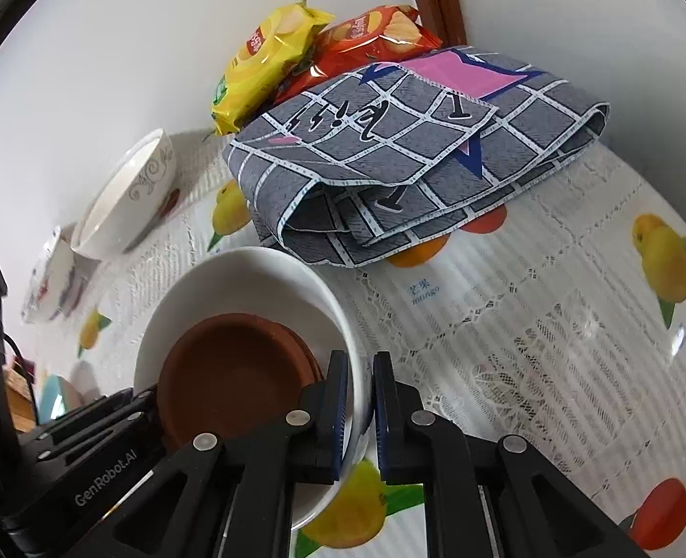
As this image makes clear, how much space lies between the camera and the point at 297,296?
0.129 m

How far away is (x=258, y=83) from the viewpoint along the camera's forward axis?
26.7 centimetres

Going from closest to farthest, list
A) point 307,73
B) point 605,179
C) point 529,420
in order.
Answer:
point 529,420, point 605,179, point 307,73

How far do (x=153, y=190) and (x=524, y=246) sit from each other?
0.346 m

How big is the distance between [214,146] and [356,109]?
239 mm

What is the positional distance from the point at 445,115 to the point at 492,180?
65 millimetres

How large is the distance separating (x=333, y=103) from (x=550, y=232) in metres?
0.186

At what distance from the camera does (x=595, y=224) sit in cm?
13.6

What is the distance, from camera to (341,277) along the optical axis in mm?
180

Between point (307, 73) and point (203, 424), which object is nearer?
point (203, 424)

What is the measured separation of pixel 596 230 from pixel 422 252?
0.381 feet

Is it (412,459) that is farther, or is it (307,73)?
(307,73)

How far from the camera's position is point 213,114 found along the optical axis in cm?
29.4

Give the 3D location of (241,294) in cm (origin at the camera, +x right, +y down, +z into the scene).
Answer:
(-5.0, 0.7, 14.0)

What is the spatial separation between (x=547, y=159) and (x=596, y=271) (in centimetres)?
7.7

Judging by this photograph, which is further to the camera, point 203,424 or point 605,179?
point 605,179

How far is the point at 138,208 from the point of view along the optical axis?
0.862 feet

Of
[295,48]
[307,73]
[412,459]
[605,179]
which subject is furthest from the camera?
[307,73]

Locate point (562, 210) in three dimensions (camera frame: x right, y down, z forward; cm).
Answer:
(13.8, -4.5, 14.8)

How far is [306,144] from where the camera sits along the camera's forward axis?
0.202 metres

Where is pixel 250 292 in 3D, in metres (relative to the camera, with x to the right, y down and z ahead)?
(-0.045, 0.006, 0.139)

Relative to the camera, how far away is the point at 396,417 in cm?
7.7

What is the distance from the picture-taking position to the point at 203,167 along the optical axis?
330 millimetres
